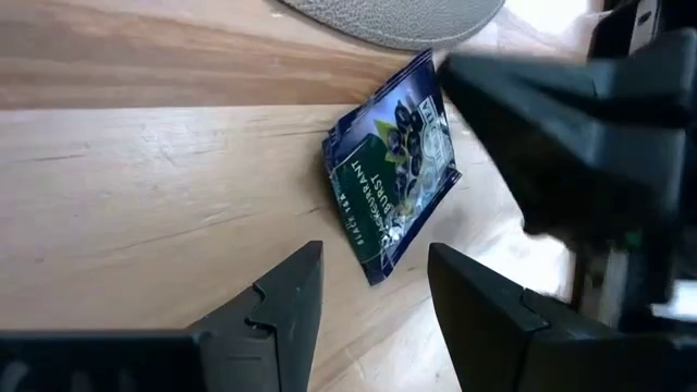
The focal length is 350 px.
Could you figure out which of pixel column 586, row 123 and pixel column 546, row 198 is farther away? Answer in a sentence.
Answer:
Comparing pixel column 546, row 198 and pixel column 586, row 123, the more distant object is pixel column 546, row 198.
From the camera, how far is the dark blue tea sachet at column 389, row 169? Measure in cm. Roughly is fine. Answer in a sentence.
Answer:
The dark blue tea sachet at column 389, row 169 lies at roughly 13cm from the camera.
Let me know the depth of pixel column 610, row 119. Measure in cm. Roughly is fine. Answer in a sentence.
Answer:
Pixel column 610, row 119 appears at a camera distance of 11cm.
Quick one: depth of pixel column 560, row 185? Measure in cm. Roughly is fine. Answer in a sentence.
Answer:
From where the picture was taken, pixel column 560, row 185 is about 13cm away.
From where this photo was taken, how far away is pixel column 595, row 146? Measure in cm. Roughly is fine. Answer in a sentence.
Answer:
The camera is separated from pixel column 595, row 146 by 11cm.
Tell me the distance between the camera and pixel column 522, row 134. Measure in cm. Roughly is fine. Answer in a sentence.
Answer:
Measured from the camera, pixel column 522, row 134 is 12cm away.
What's the z-distance of pixel column 587, row 71 from the camera? Measure in cm. Roughly is fine. Answer in a sentence.
Answer:
The distance between the lens and pixel column 587, row 71 is 11cm.
